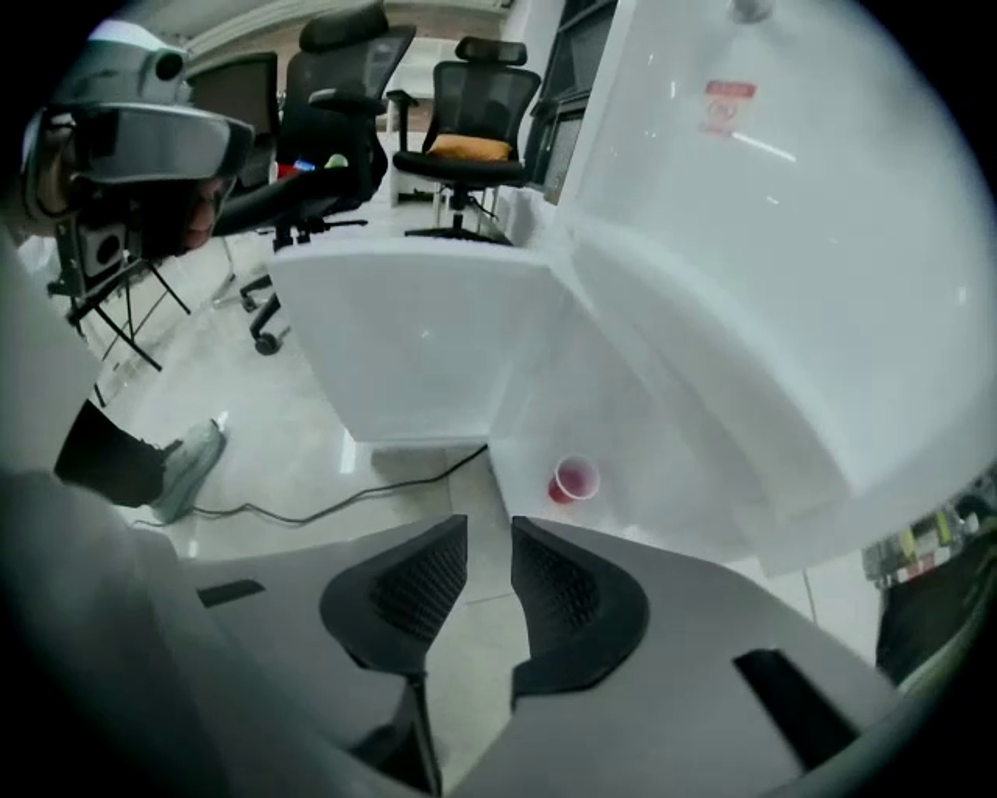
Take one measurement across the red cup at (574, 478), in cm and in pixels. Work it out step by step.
Physical size ~ 7.9 cm
Opposite edges: (574, 455), (574, 502)
Size in pixels = 502 - 455 = 47 px
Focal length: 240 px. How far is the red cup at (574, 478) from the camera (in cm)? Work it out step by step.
Distance = focal length * physical size / size in pixels = 240 * 7.9 / 47 = 40.3 cm
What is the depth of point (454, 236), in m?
1.023
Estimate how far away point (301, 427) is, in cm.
45.5
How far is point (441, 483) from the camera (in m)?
0.454
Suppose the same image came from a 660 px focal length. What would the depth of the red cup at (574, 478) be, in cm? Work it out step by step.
Distance = focal length * physical size / size in pixels = 660 * 7.9 / 47 = 110.9 cm
